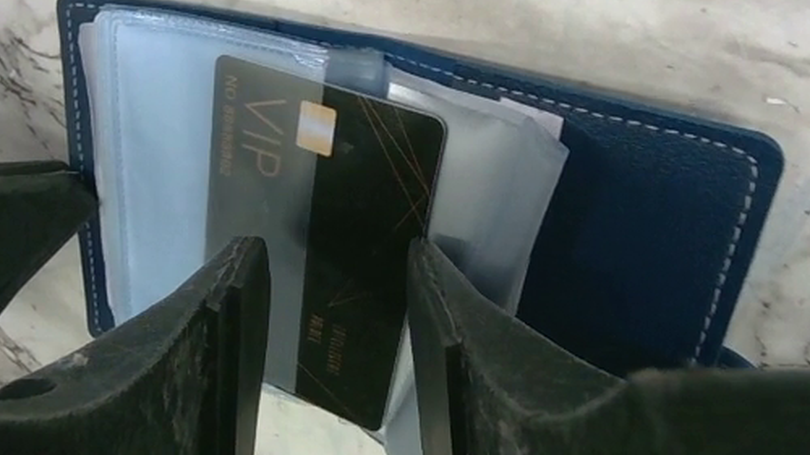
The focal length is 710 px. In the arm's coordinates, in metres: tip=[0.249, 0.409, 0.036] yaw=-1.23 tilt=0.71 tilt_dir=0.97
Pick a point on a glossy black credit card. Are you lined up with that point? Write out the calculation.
Glossy black credit card: at (324, 153)
Going straight down, the gripper lands at: (350, 241)
Gap right in the image ≈ -0.006 m
Gap up in the image ≈ 0.020 m
Image right, in the arm's axes = (cos(yaw), sin(yaw)) = (cos(-1.23), sin(-1.23)) = (0.334, -0.942)
Image up, in the arm's axes = (-sin(yaw), cos(yaw)) = (0.942, 0.334)
Move = gap right × image right + gap up × image up = -0.006 × (0.334, -0.942) + 0.020 × (0.942, 0.334) = (0.017, 0.012) m
Goal = tip + move = (0.249, 0.409) + (0.017, 0.012) = (0.266, 0.421) m
Distance to move = √(0.017² + 0.012²) = 0.021 m
Lined up (within 0.02 m)? 0.021 ≥ 0.02, so no
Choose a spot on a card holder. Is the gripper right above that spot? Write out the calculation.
Card holder: at (658, 208)
Going straight down, the gripper lands at: (350, 241)
Gap right in the image ≈ 0.060 m
Gap up in the image ≈ 0.015 m
Image right, in the arm's axes = (cos(yaw), sin(yaw)) = (cos(-1.23), sin(-1.23)) = (0.334, -0.942)
Image up, in the arm's axes = (-sin(yaw), cos(yaw)) = (0.942, 0.334)
Move = gap right × image right + gap up × image up = 0.060 × (0.334, -0.942) + 0.015 × (0.942, 0.334) = (0.034, -0.052) m
Goal = tip + move = (0.249, 0.409) + (0.034, -0.052) = (0.283, 0.357) m
Distance to move = √(0.034² + (-0.052)²) = 0.062 m
Lined up (within 0.02 m)? 0.062 ≥ 0.02, so no
